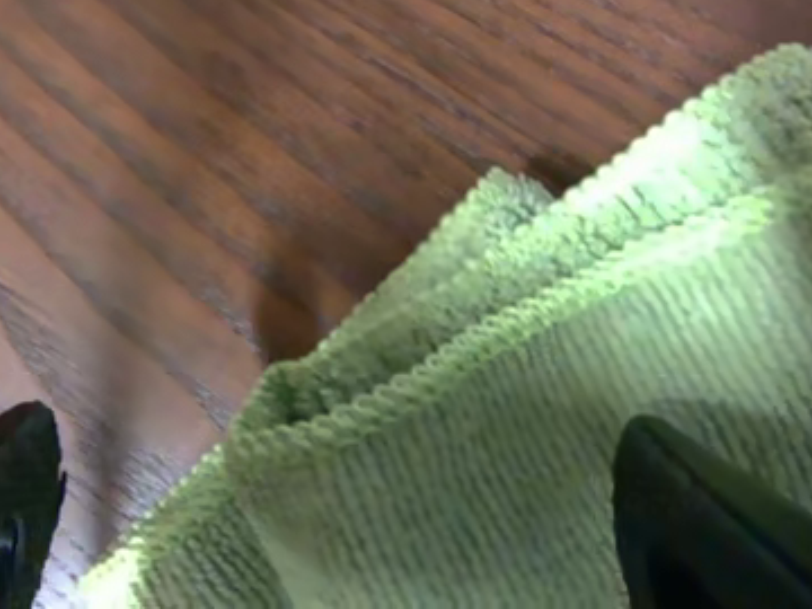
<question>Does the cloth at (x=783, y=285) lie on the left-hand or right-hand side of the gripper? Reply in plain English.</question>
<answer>Right!</answer>
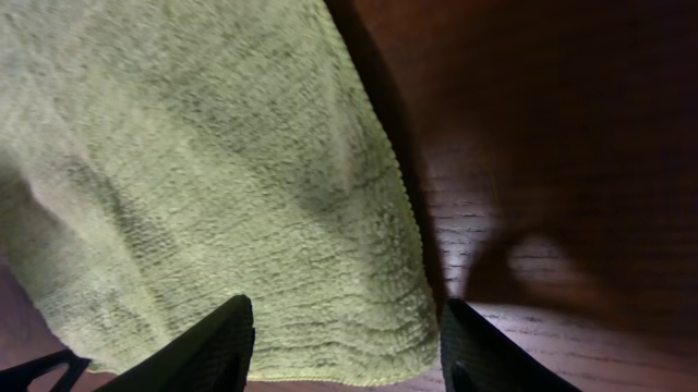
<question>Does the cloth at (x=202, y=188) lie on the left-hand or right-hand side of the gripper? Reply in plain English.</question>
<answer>Left!</answer>
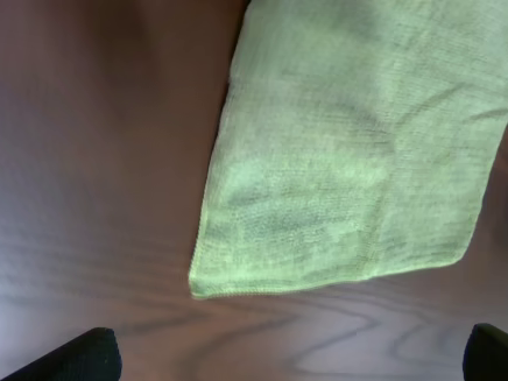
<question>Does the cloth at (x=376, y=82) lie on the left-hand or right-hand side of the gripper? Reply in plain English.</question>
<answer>Right!</answer>
